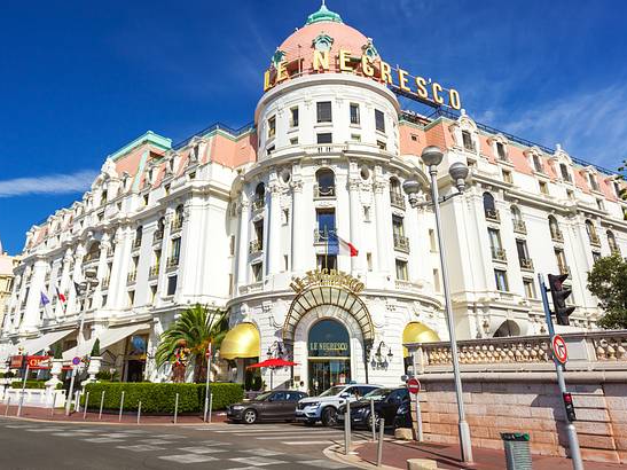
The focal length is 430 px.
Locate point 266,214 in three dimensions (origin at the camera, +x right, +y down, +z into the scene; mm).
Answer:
(-3474, -1473, 31590)

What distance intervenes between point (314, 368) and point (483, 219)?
18487mm

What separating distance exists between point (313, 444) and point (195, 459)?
4698 millimetres

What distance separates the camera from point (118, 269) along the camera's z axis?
40590 millimetres

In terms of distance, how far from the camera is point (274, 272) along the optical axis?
95.8ft

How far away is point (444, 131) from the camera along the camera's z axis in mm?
38401

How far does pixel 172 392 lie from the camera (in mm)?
23006

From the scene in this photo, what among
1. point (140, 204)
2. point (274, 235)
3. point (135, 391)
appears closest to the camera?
point (135, 391)

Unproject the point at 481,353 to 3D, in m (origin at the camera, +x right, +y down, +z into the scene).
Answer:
(4.91, 3.47, 13.03)

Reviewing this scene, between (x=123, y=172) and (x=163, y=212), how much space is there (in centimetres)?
1195

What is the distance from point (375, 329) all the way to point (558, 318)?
19.2 meters

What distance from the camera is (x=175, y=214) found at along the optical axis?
123 feet

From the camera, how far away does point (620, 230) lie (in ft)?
151

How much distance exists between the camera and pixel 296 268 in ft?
93.7

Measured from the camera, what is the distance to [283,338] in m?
26.5

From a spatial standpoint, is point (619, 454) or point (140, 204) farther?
point (140, 204)

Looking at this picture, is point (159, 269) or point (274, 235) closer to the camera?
point (274, 235)

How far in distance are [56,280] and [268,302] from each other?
3484 cm

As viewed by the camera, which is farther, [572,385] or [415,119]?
[415,119]

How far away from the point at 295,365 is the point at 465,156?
76.1 feet

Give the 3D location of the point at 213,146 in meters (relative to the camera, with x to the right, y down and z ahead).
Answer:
(-8.90, -7.90, 38.16)

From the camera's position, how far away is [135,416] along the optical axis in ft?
73.4

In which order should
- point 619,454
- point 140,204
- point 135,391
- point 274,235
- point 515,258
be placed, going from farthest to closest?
1. point 140,204
2. point 515,258
3. point 274,235
4. point 135,391
5. point 619,454
